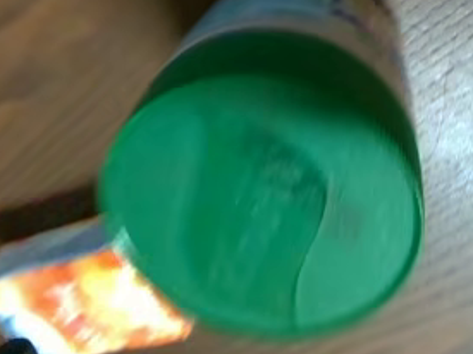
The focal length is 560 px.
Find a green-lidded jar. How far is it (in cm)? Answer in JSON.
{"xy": [262, 205], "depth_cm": 11.2}
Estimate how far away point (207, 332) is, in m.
0.256
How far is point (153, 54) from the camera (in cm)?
18.7
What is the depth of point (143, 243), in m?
0.120
